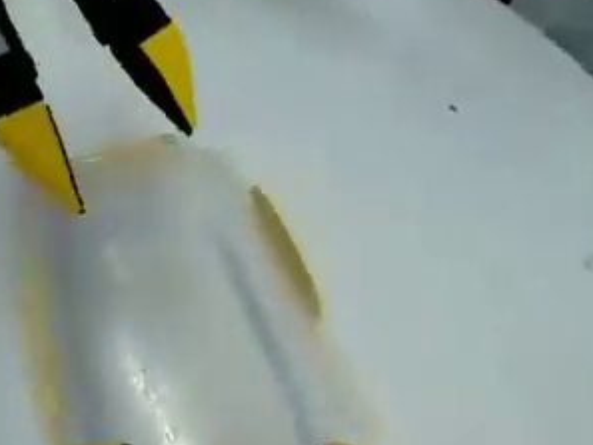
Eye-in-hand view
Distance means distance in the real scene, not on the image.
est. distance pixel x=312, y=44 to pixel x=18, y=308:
15.8 inches
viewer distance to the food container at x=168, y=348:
8.5 inches
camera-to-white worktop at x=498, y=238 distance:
12.7 inches
